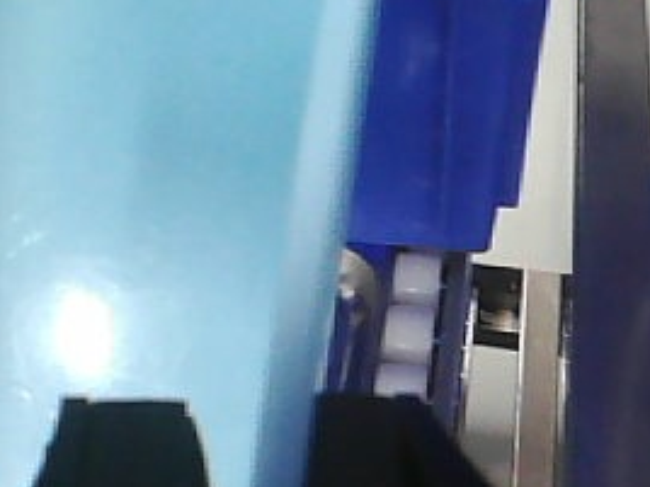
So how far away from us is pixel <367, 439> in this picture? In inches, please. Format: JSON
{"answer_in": 4.3}
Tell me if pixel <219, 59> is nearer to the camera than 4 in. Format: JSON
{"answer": false}
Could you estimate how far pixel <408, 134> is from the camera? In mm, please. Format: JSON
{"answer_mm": 530}
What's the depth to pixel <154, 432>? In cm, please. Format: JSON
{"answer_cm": 10.7}
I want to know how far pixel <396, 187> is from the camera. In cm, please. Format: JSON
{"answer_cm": 56.0}
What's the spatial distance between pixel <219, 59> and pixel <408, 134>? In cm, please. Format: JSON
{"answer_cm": 31.4}
